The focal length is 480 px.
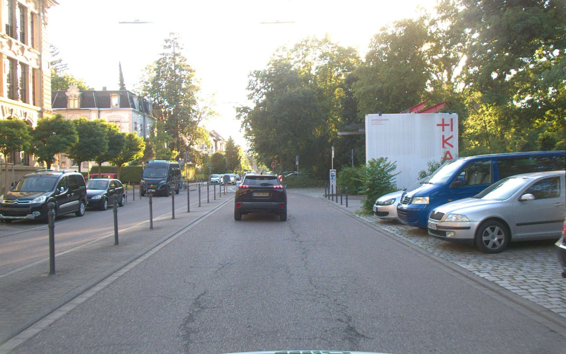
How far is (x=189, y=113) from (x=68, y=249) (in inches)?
2786

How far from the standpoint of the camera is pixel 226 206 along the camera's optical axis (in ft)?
73.6

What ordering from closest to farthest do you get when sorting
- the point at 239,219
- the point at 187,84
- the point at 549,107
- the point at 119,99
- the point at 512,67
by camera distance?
the point at 239,219, the point at 512,67, the point at 549,107, the point at 119,99, the point at 187,84

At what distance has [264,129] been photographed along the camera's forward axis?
60.2 m

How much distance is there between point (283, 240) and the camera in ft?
36.5

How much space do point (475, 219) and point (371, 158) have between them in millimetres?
11534

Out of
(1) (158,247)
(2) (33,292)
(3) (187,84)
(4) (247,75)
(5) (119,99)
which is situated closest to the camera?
(2) (33,292)

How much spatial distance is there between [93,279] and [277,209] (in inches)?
338

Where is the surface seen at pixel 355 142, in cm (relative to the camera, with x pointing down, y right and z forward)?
(-289, 653, 4593)

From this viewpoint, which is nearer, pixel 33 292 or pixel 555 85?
pixel 33 292

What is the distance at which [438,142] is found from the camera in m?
20.8

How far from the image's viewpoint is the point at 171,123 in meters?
78.2

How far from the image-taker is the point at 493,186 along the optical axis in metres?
10.6

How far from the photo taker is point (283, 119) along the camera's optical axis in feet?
157

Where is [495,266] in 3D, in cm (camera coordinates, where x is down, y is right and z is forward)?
(144, 341, 779)

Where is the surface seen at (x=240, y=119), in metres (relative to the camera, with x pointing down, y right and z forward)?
(-5.60, -5.10, 51.32)

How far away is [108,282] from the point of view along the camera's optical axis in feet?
22.1

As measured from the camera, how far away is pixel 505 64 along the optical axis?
2362 cm

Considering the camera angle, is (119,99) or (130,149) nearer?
(130,149)

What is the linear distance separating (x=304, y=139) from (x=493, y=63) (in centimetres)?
2799

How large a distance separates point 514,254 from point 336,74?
50.9 meters

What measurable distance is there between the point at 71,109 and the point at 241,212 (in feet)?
198

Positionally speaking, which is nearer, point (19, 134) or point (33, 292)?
point (33, 292)
